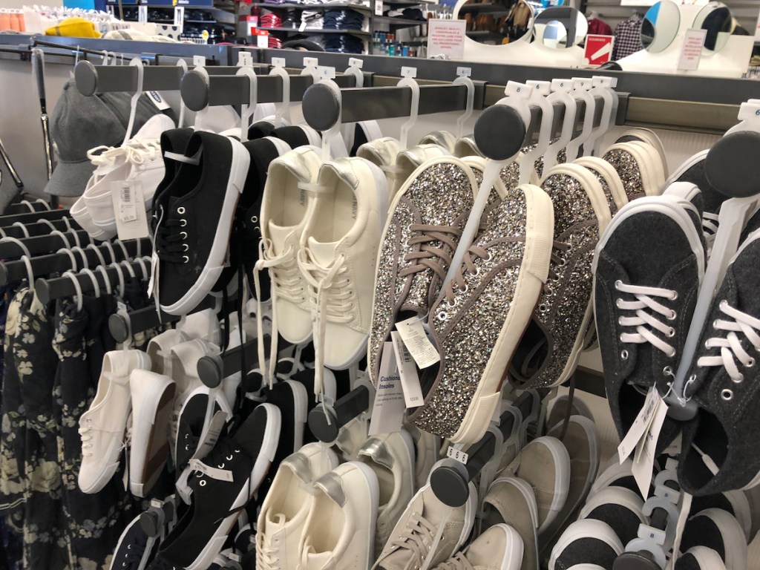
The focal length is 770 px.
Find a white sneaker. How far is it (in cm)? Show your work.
Pixel: (286, 247)
Edge pixels: (270, 377), (295, 149)
Apparent span = sqrt((295 - 270)**2 + (377 - 149)**2) = 229 px
Physical span ~ 26.8 cm
Distance = focal length * physical span / apparent span = 770 * 26.8 / 229 = 90.1 cm
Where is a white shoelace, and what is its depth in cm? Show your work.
Pixel: (325, 303)
Edge pixels: (322, 395), (341, 254)
Apparent span = sqrt((341 - 322)**2 + (395 - 254)**2) = 142 px
Physical span ~ 15.8 cm
Distance = focal length * physical span / apparent span = 770 * 15.8 / 142 = 85.7 cm
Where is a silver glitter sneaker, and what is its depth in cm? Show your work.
Pixel: (485, 315)
Edge pixels: (442, 436), (531, 185)
Apparent span = sqrt((531 - 442)**2 + (436 - 185)**2) = 266 px
Physical span ~ 25.1 cm
Distance = focal length * physical span / apparent span = 770 * 25.1 / 266 = 72.7 cm
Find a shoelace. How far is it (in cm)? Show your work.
Pixel: (277, 289)
Edge pixels: (270, 387), (288, 247)
Apparent span = sqrt((288 - 270)**2 + (387 - 247)**2) = 141 px
Physical span ~ 16.5 cm
Distance = focal length * physical span / apparent span = 770 * 16.5 / 141 = 90.1 cm
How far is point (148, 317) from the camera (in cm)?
109.4
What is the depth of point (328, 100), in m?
0.779
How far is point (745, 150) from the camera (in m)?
0.603
